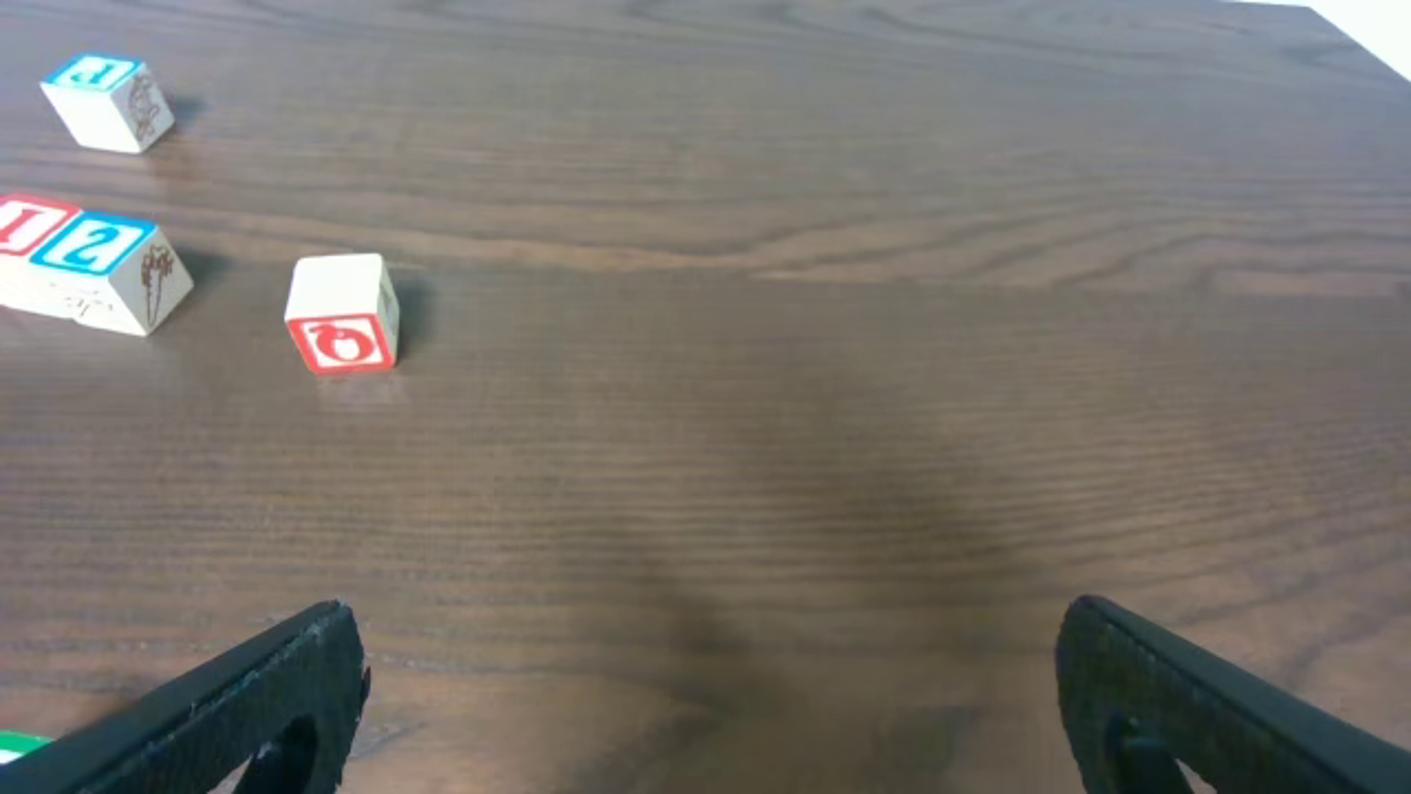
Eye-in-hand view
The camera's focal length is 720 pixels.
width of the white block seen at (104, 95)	0.044 m
